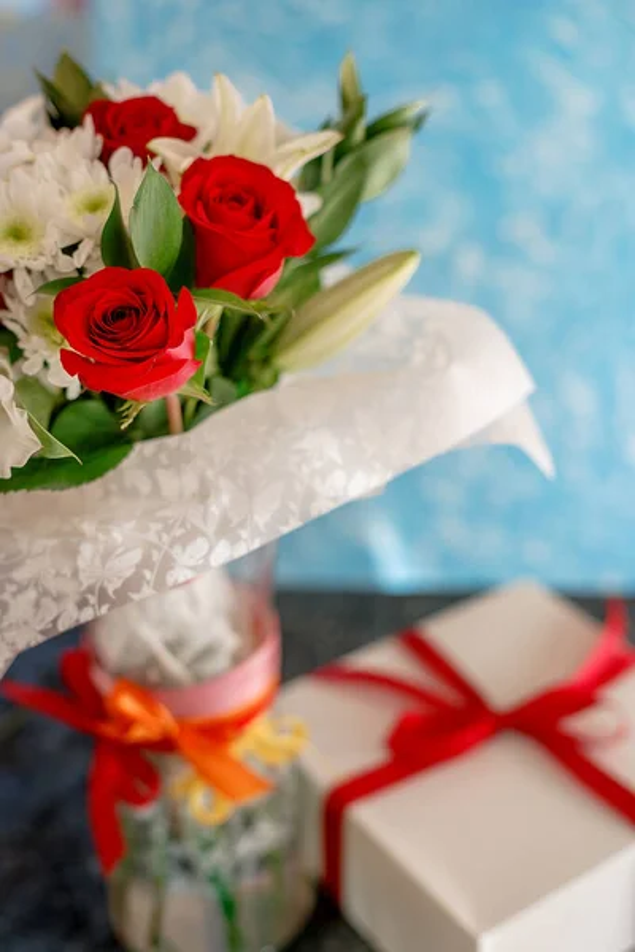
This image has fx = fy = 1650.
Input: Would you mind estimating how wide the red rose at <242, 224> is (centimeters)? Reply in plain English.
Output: Around 6.0 centimeters across.
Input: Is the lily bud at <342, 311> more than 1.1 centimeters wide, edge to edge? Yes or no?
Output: yes
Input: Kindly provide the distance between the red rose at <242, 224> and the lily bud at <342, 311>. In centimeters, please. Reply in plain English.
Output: It comes to 8.9 centimeters.
